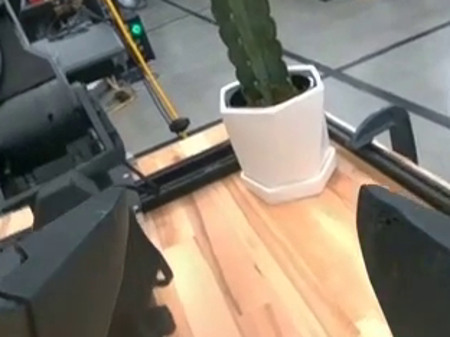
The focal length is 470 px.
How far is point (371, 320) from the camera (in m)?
0.415
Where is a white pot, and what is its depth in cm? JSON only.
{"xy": [280, 137], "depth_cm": 55.8}
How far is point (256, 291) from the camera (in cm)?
49.0
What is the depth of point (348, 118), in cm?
250.0
